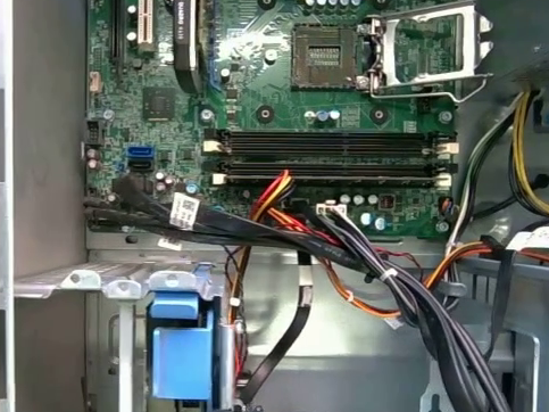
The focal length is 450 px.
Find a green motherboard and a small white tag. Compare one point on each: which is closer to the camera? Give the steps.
Green motherboard: pixel (284, 52), depth ≈ 29.8 cm
Small white tag: pixel (183, 212), depth ≈ 23.2 cm
Depths: 23.2 < 29.8
Closer: small white tag
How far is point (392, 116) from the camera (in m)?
0.297
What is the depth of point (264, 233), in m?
0.233
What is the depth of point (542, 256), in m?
0.216
